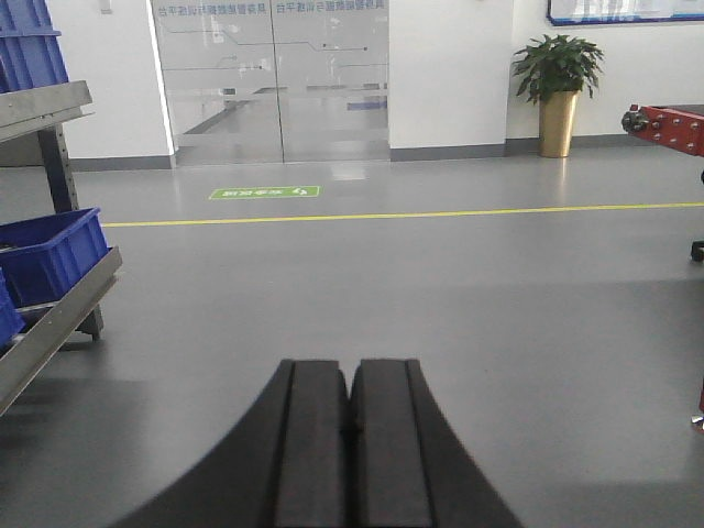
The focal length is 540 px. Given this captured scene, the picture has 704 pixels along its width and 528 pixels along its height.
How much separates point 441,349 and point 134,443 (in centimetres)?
96.0

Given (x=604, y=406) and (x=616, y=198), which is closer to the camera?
(x=604, y=406)

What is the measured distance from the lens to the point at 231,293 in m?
2.254

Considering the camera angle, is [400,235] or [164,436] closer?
[164,436]

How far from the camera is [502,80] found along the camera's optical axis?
4228mm

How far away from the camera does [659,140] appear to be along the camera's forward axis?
1643 millimetres

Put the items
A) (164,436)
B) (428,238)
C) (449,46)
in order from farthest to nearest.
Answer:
(449,46) → (428,238) → (164,436)

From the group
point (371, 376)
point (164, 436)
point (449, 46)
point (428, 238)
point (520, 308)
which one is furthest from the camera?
point (449, 46)

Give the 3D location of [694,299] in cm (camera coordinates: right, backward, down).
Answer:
(132.8, -204.8, 22.0)

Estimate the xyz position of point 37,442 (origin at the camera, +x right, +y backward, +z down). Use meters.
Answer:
(-0.798, -1.452, 0.536)

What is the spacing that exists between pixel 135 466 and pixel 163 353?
525 mm

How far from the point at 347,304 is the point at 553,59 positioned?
9.608 ft

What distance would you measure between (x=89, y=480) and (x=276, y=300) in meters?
0.977

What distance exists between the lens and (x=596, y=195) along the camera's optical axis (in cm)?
335.0

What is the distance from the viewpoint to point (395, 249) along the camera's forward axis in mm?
2641

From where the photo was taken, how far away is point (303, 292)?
223.8cm

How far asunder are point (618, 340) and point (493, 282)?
21.90 inches

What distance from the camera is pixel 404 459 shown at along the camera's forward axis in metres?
0.093

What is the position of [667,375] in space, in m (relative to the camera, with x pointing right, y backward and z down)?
(0.968, -1.619, 0.399)

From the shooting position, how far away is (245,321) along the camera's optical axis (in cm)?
202.1

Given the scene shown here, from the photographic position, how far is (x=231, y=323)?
6.584 feet

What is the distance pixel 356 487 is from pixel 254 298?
214.7 cm

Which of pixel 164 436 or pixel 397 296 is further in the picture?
pixel 397 296
